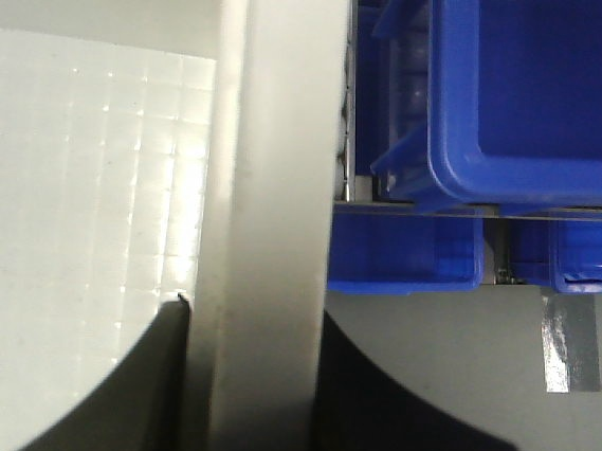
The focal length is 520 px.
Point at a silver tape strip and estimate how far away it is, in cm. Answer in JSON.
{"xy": [571, 343], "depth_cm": 121.2}
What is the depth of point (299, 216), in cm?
8.4
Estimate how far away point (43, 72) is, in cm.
28.2
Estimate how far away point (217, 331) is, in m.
0.081
